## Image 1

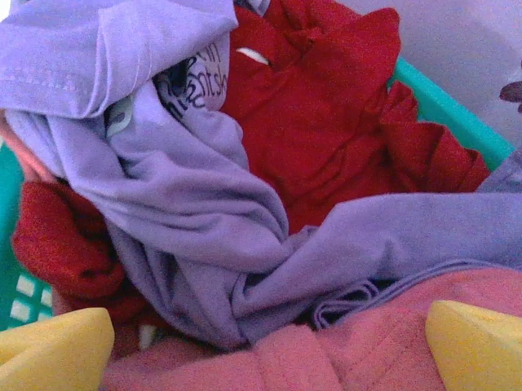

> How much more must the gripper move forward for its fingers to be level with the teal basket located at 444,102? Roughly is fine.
15cm
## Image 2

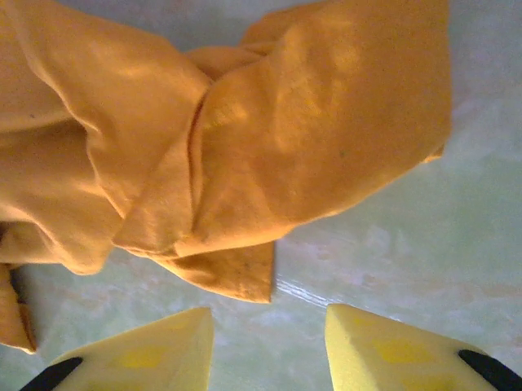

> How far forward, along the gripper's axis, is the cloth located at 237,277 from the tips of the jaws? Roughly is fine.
9cm
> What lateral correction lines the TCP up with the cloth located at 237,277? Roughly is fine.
2cm left
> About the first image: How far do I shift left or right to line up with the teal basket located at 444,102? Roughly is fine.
12cm right
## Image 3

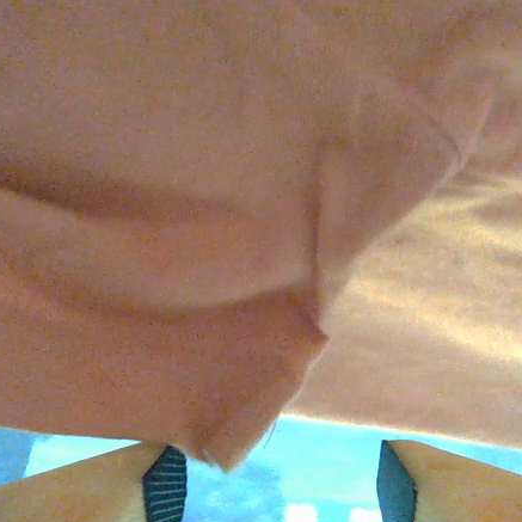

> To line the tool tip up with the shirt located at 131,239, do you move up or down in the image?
up
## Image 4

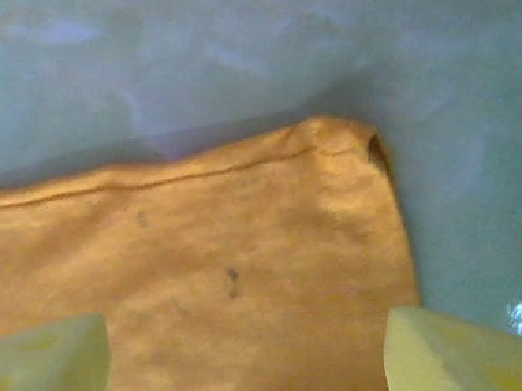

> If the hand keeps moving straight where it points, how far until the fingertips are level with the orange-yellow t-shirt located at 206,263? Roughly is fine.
7cm
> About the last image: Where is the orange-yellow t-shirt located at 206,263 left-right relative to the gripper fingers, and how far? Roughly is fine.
1cm left
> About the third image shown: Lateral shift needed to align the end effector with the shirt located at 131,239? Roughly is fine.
3cm left
